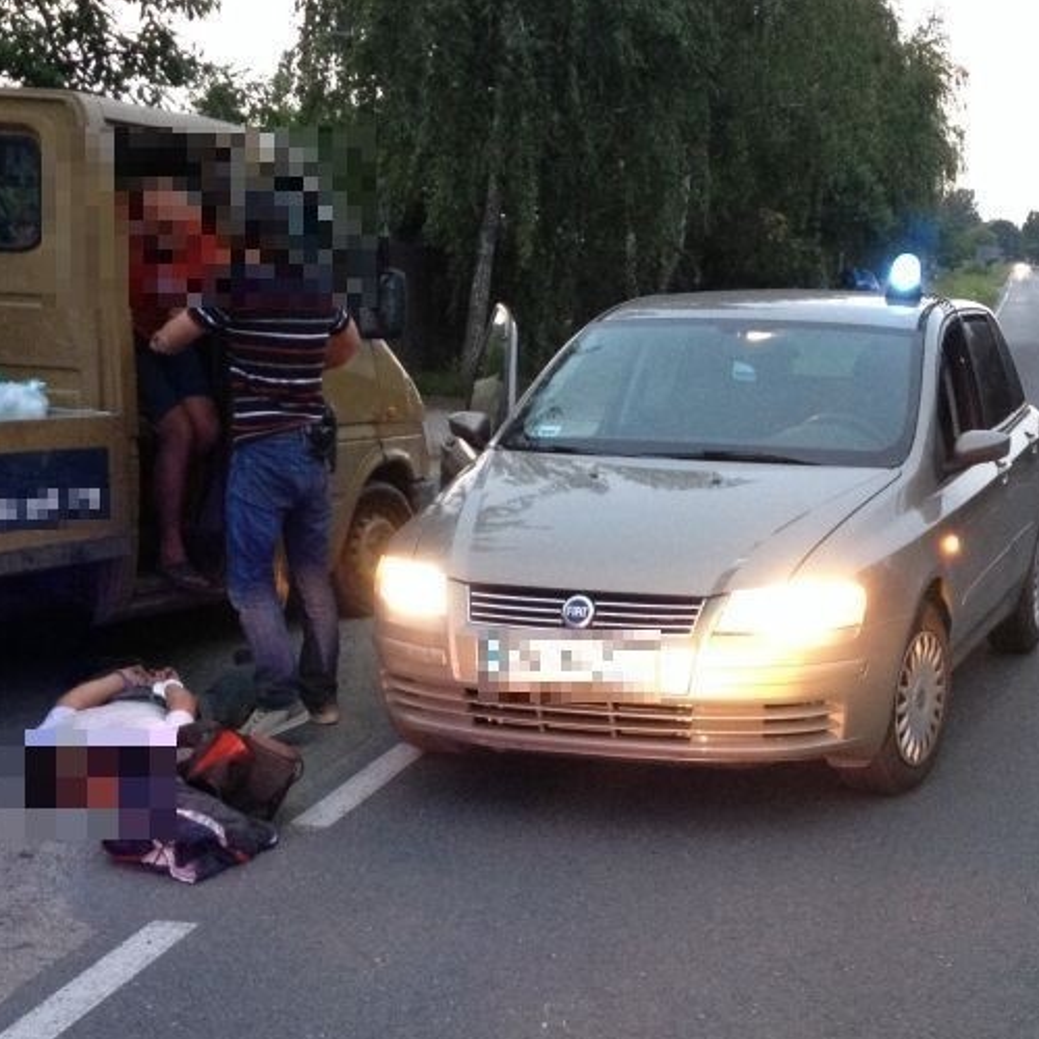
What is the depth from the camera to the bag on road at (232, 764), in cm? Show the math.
Opposite edges: (180, 734), (290, 790)
Physical size parallel to the image plane ~ 37.2 cm
Apparent size = sqrt((290 - 180)**2 + (790 - 734)**2) = 123 px
Focal length ~ 1930 px
Depth = focal length * physical size / apparent size = 1930 * 37.2 / 123 = 583.7 cm
